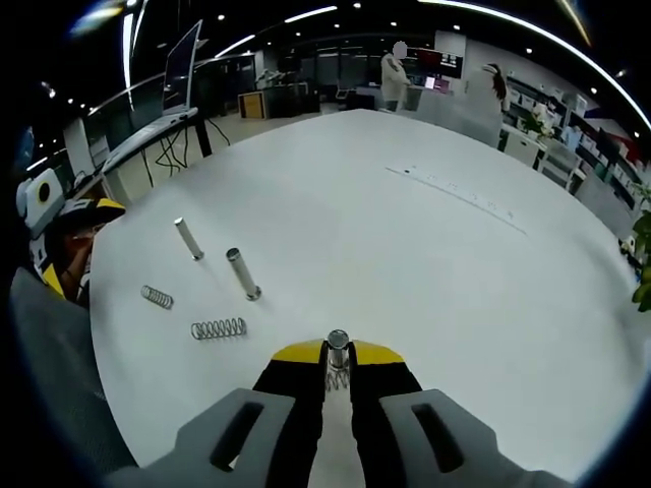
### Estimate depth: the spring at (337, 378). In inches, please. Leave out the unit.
5.6

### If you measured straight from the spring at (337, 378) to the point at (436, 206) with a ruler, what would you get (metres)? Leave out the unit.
0.277

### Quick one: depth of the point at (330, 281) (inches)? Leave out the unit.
8.3

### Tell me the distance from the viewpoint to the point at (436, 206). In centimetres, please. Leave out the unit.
30.2

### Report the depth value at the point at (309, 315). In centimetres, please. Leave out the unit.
18.3

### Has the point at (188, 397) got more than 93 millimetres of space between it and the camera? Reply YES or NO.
YES

